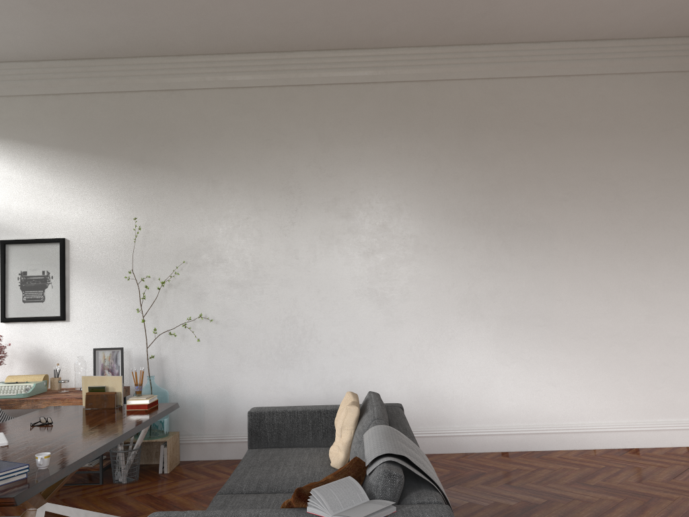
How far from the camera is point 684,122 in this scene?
5881 mm

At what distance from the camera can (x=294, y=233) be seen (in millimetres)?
5886

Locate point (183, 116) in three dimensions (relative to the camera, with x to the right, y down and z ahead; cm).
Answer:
(-161, -155, 596)

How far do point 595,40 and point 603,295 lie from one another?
2.52m

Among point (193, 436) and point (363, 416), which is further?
point (193, 436)

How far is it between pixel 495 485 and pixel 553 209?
272 centimetres

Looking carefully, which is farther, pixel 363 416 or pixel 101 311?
pixel 101 311

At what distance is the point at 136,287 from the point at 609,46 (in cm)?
525

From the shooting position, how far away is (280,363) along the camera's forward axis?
5823 millimetres

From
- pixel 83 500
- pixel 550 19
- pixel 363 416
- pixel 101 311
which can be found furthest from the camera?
pixel 101 311

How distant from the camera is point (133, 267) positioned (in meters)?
5.89

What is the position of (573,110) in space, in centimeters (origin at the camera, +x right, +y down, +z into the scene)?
(227, -159, 590)

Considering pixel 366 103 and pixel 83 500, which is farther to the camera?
pixel 366 103

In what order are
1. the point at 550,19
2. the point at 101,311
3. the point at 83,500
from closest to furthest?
the point at 83,500 → the point at 550,19 → the point at 101,311

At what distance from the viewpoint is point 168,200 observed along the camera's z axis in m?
5.92

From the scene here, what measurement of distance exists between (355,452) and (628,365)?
3.39 m

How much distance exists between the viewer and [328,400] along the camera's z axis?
19.0ft

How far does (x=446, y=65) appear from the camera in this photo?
19.4ft

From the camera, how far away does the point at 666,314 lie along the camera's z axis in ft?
19.0

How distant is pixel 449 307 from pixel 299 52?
2938mm

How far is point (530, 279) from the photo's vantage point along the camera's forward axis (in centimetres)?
583

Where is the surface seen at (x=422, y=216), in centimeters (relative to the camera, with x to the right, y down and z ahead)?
(77, -54, 587)

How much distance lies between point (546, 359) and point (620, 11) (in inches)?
128
